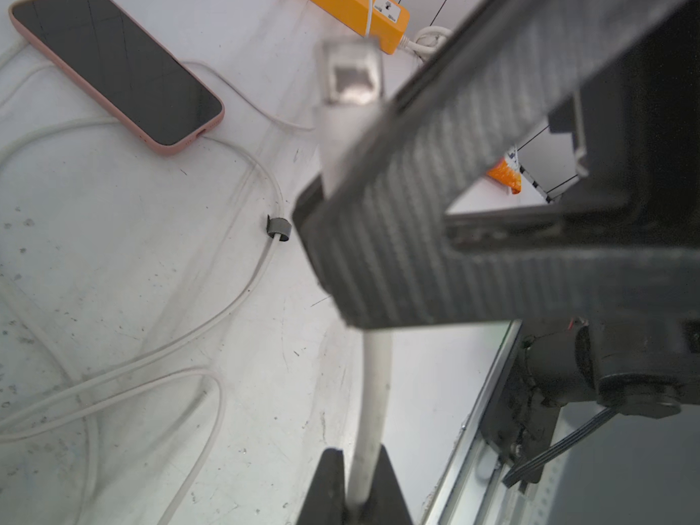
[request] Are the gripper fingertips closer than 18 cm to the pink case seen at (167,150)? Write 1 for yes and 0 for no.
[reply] 0
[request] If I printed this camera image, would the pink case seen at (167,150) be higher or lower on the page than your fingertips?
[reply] higher
